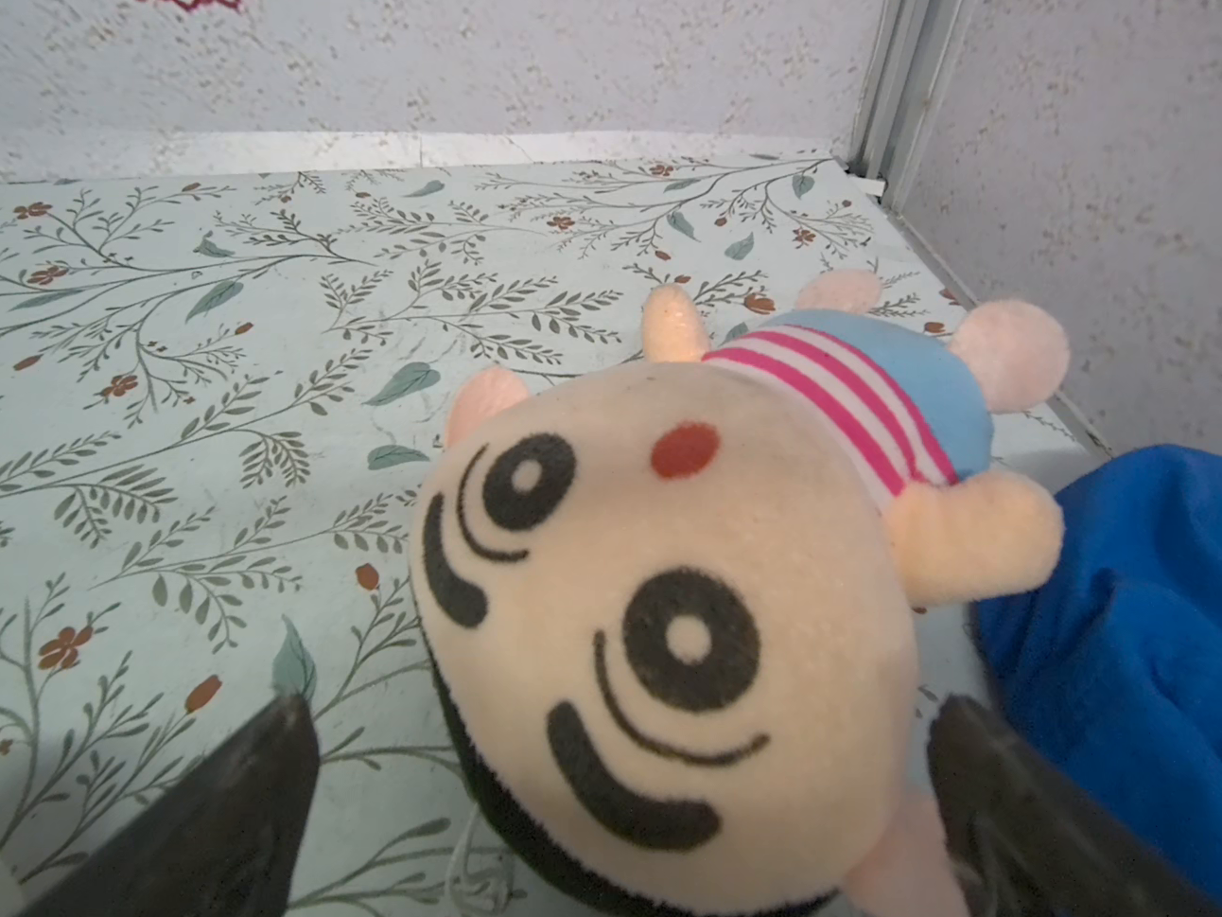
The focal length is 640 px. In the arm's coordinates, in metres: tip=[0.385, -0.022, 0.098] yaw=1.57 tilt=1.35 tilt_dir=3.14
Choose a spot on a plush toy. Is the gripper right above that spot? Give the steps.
Plush toy: pixel (609, 586)
Going straight down, the gripper lands at: (628, 765)
Offset right in the image ≈ -0.004 m
Offset up in the image ≈ 0.023 m
Image right, in the arm's axes = (cos(yaw), sin(yaw)) = (cos(1.57), sin(1.57)) = (0.001, 1.000)
Image up, in the arm's axes = (-sin(yaw), cos(yaw)) = (-1.000, 0.001)
Move = offset right * image right + offset up * image up = -0.004 * (0.001, 1.000) + 0.023 * (-1.000, 0.001) = (-0.023, -0.004) m
Goal = tip + move = (0.385, -0.022) + (-0.023, -0.004) = (0.362, -0.026) m
Distance to move = sqrt((-0.023)^2 + (-0.004)^2) = 0.023 m
Lined up (within 0.02 m)? 0.023 >= 0.02, so no
